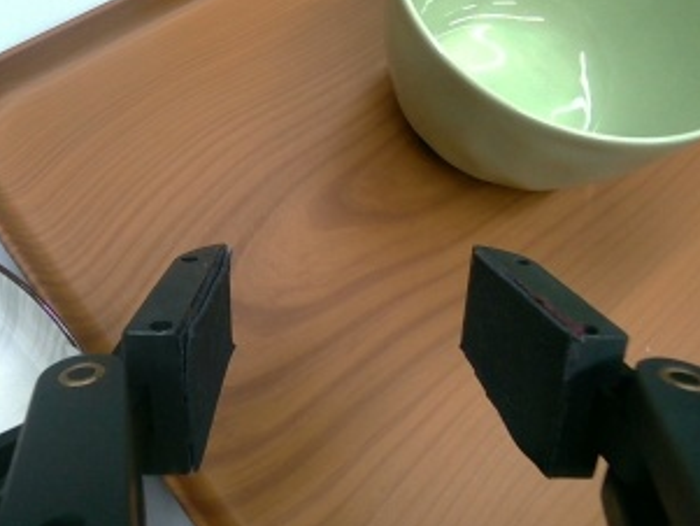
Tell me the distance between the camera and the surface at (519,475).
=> 168 mm, roughly.
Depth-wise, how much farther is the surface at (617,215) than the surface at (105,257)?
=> by 46 mm
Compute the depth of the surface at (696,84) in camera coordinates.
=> It's about 178 mm away.
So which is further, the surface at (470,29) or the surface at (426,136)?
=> The surface at (470,29) is farther.
